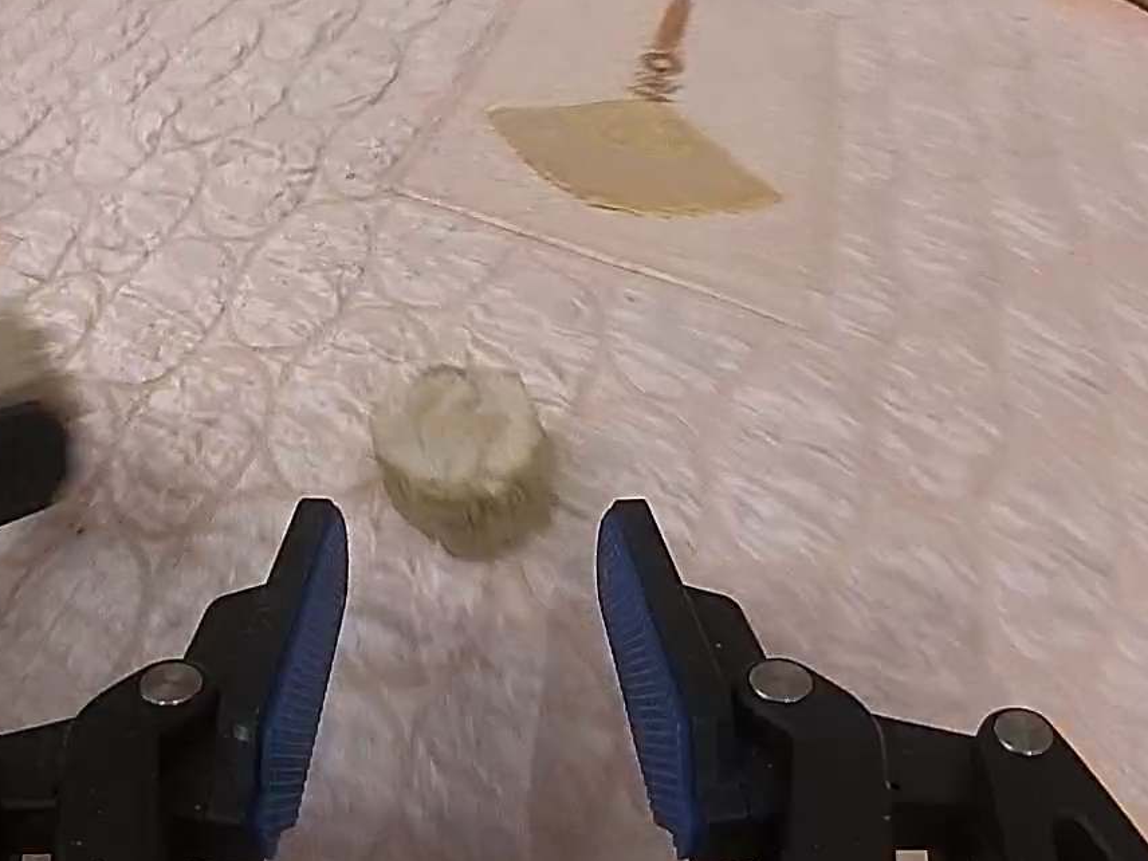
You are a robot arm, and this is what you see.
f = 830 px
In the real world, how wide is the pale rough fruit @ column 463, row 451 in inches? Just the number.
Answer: 1.1
